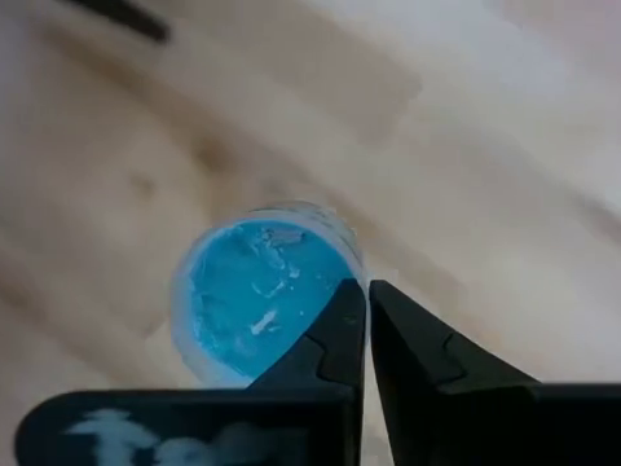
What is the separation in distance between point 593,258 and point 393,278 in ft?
0.341

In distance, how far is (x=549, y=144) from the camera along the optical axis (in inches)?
8.06

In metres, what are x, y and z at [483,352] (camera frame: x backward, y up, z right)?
(-0.067, -0.020, 0.029)

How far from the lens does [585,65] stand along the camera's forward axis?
0.643 feet

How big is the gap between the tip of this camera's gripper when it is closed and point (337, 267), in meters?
0.027

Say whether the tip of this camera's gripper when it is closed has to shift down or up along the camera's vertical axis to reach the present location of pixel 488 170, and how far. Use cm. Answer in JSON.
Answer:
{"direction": "up", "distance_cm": 5.1}

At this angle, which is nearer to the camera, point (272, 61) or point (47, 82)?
point (272, 61)

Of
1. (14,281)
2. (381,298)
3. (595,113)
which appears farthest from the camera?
(14,281)

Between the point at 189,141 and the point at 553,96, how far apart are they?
0.198 metres

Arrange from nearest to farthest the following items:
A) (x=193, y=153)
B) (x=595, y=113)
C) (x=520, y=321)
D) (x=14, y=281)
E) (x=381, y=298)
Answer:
(x=381, y=298), (x=595, y=113), (x=520, y=321), (x=193, y=153), (x=14, y=281)

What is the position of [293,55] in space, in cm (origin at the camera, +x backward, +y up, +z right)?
(-22.7, 9.6, -0.9)

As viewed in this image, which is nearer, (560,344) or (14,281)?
(560,344)

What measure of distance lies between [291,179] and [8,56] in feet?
0.635

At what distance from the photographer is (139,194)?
0.852ft

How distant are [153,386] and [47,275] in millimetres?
101

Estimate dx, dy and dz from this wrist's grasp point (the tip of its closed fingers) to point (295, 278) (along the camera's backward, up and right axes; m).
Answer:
(-0.028, 0.004, -0.022)

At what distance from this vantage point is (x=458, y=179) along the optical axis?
0.217m

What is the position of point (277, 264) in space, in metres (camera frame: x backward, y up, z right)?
(-0.137, -0.010, -0.010)

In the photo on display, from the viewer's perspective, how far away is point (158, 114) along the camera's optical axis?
0.817 feet

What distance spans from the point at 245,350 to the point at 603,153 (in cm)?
19.5

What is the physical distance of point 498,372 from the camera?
0.061 m

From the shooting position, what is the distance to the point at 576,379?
0.218 m

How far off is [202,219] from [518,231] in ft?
0.584

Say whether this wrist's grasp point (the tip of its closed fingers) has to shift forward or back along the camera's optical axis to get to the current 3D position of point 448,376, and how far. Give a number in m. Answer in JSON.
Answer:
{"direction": "back", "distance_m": 0.048}

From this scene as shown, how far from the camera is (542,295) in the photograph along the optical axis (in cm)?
21.6

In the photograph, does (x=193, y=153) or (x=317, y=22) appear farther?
(x=193, y=153)

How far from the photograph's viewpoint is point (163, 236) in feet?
0.854
